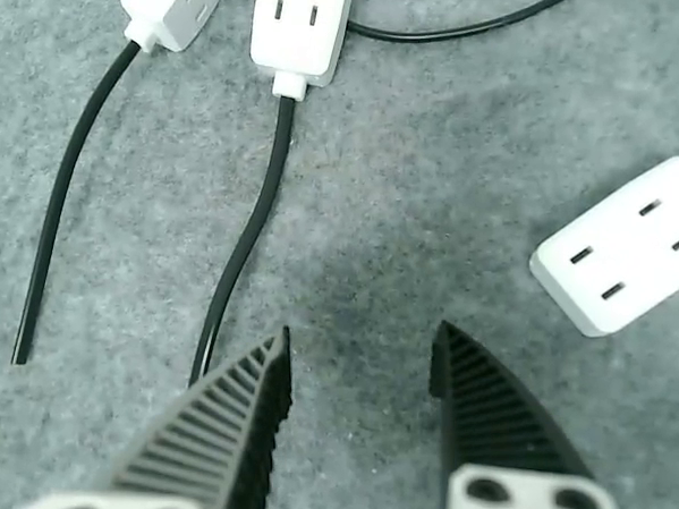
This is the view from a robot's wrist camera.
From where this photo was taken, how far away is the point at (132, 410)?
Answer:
17.6 cm
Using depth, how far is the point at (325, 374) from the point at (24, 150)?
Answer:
15.0 cm
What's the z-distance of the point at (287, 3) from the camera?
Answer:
17.2 cm
